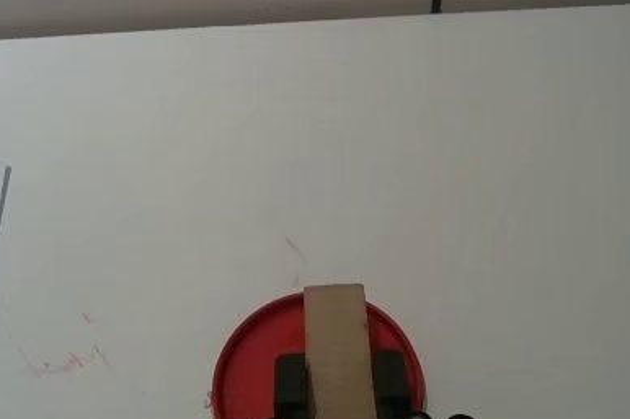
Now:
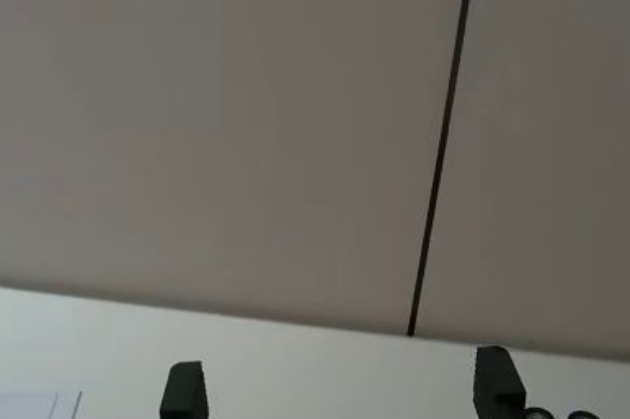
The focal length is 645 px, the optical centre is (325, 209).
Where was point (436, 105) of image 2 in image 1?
out of view
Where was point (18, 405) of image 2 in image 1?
out of view
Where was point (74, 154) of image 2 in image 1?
out of view
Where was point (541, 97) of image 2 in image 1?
out of view
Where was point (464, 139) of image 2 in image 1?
out of view
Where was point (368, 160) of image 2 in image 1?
out of view
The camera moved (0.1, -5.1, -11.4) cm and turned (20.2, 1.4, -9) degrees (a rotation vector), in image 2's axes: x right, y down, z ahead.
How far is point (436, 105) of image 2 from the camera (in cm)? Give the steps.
Match in image 1: out of view, so can't triangulate
Depth by eye ~ 34.6 cm
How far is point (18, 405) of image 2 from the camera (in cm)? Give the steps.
Match in image 1: out of view, so can't triangulate
Depth by eye ~ 35.4 cm
